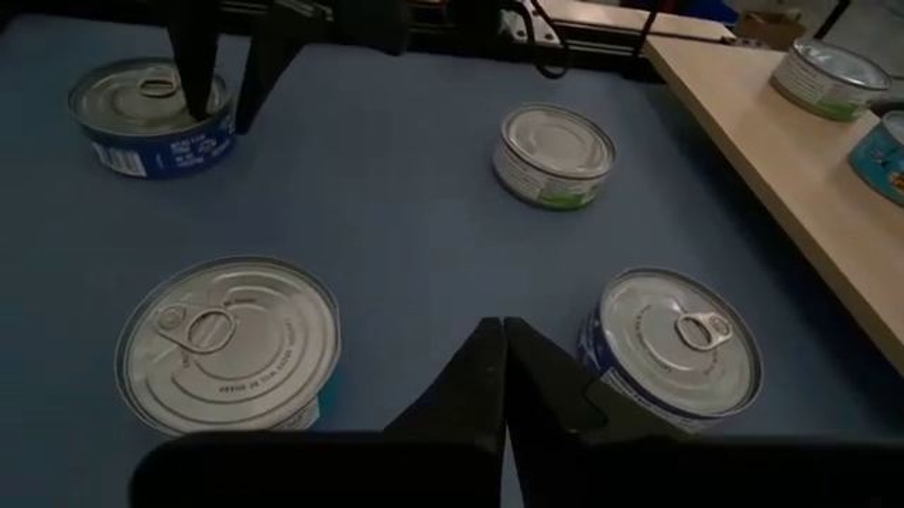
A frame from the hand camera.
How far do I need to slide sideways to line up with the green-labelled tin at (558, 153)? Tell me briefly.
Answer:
60 mm to the right, more or less.
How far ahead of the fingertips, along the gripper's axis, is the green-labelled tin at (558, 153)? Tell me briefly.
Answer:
Looks like 225 mm.
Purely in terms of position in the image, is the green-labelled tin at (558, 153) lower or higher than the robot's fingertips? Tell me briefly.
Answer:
The green-labelled tin at (558, 153) is higher in the image.
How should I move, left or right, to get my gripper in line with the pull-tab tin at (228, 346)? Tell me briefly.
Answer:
From what I can see, left.
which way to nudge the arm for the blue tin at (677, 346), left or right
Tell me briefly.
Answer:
Right, I think.
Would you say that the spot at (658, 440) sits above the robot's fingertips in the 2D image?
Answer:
No.
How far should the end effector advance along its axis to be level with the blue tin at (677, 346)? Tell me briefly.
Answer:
About 105 mm.
